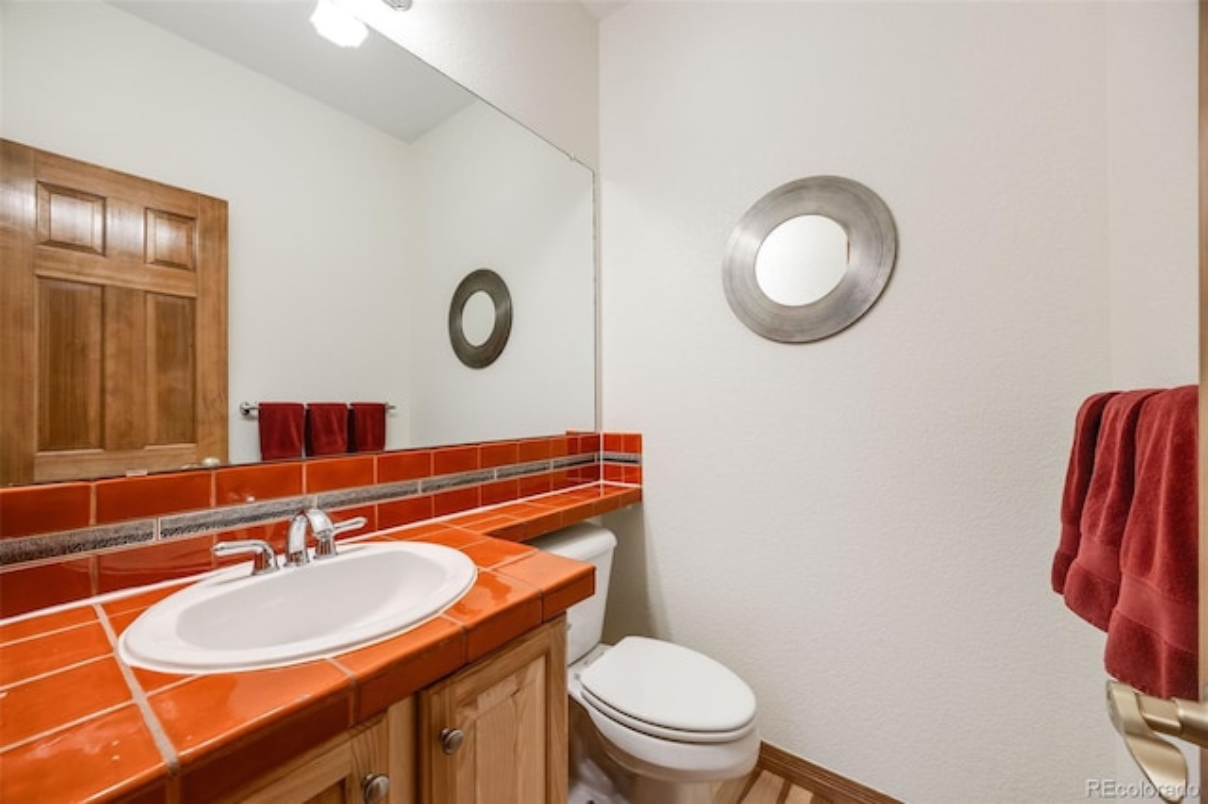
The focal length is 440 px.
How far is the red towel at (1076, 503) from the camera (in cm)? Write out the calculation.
Edge pixels: (1100, 392), (1052, 589)
Actual size ≈ 34.1 cm
Size in pixels = √((1100 - 1052)² + (589 - 392)²) = 203 px
Depth = focal length · actual size / size in pixels = 440 · 34.1 / 203 = 73.9 cm
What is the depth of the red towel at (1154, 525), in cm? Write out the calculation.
Edge pixels: (1154, 394), (1154, 695)
Actual size ≈ 35.7 cm
Size in pixels = 695 - 394 = 301 px
Depth = focal length · actual size / size in pixels = 440 · 35.7 / 301 = 52.2 cm
